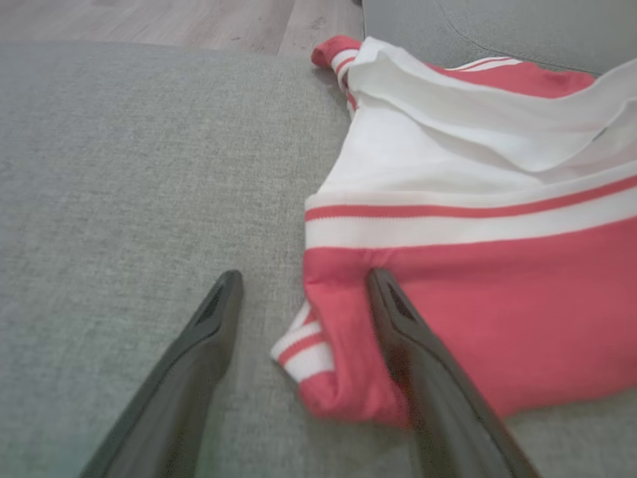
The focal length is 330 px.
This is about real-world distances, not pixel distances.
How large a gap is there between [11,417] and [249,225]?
8.1 cm

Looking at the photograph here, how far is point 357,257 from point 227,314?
41mm

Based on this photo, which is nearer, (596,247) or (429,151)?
(596,247)

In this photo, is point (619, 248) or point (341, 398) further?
point (619, 248)

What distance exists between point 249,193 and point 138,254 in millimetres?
45

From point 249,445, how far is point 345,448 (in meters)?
0.023

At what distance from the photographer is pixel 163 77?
182mm

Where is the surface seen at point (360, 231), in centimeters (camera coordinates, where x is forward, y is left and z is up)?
(10.3, -1.3, 0.2)

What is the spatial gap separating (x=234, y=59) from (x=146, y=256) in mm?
160

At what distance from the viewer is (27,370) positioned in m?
0.077

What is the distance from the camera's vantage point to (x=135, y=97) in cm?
16.3

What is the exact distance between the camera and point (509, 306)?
0.096 m

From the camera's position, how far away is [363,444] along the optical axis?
0.252 ft

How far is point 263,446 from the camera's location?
73 mm

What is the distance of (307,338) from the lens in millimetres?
87

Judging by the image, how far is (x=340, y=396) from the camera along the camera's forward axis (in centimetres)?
7.4

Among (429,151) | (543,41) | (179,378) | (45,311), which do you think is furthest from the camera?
(543,41)

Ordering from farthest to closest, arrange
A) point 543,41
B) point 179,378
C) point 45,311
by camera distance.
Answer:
1. point 543,41
2. point 45,311
3. point 179,378

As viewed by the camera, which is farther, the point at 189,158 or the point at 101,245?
the point at 189,158

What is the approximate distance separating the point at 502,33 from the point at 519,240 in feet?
1.299

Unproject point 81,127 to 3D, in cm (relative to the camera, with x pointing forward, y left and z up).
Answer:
(14.2, 10.7, 5.1)

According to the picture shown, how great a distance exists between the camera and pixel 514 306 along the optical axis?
0.316 feet

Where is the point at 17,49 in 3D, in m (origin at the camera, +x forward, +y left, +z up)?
(0.198, 0.195, 0.123)
